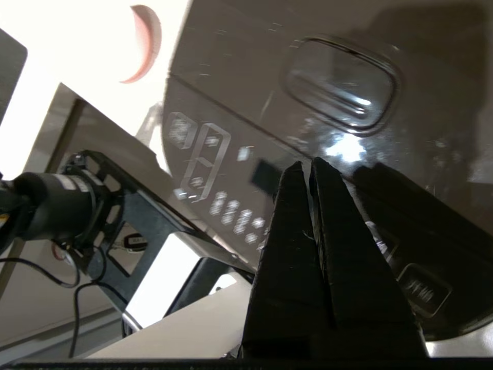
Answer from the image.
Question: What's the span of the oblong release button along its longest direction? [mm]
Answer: 60 mm

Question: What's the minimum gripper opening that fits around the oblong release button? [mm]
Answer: 36 mm

